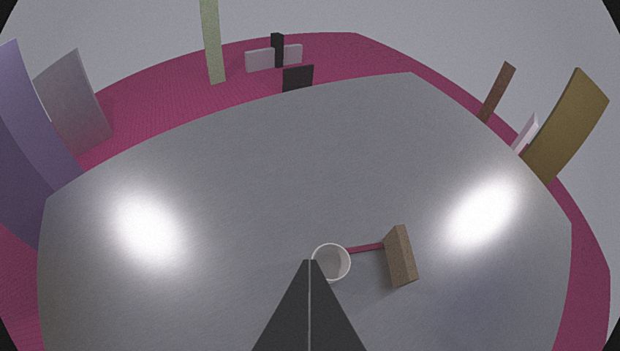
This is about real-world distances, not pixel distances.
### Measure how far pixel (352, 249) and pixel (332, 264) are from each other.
4.2 cm

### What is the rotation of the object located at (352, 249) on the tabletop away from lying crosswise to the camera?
8 deg

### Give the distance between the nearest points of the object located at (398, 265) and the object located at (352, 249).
0.6 cm

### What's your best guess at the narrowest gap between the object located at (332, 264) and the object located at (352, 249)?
0.7 cm

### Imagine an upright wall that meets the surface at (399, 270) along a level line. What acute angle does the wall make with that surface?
0 deg

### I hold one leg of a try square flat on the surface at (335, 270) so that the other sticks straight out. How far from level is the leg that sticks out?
90 deg

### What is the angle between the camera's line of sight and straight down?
40 deg

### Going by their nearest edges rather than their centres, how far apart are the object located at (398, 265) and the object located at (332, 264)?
7.8 cm

